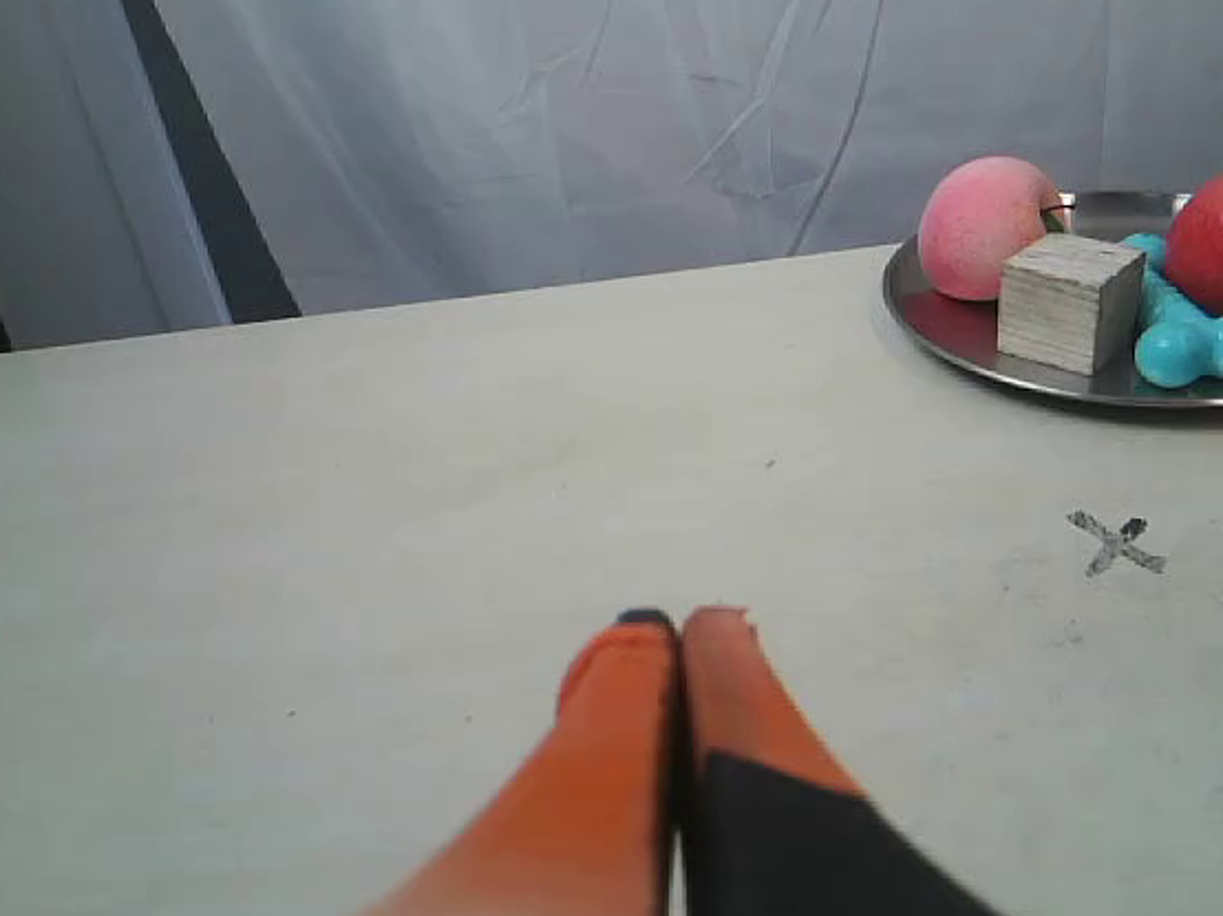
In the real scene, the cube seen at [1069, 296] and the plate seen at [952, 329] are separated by 0.07 m, point to point.
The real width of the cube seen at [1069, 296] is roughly 0.06 m.
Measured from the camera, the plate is 0.56 m away.
